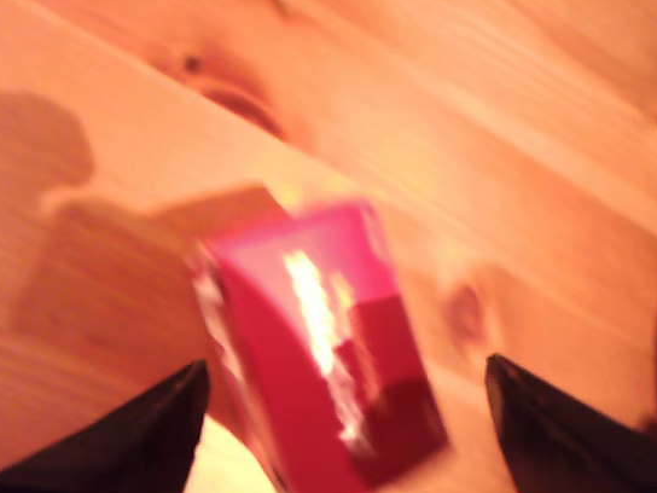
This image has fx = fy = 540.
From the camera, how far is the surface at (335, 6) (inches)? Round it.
8 in
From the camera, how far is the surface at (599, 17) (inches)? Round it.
9 in
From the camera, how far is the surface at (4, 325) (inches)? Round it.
6 in
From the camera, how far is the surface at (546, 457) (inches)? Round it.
4 in
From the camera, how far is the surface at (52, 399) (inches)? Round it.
6 in
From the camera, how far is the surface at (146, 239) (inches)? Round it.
7 in
